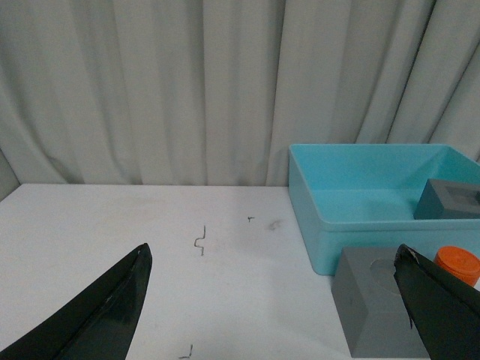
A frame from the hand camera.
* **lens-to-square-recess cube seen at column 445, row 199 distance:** 44 cm.
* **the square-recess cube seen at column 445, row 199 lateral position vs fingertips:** Right by 30 cm.
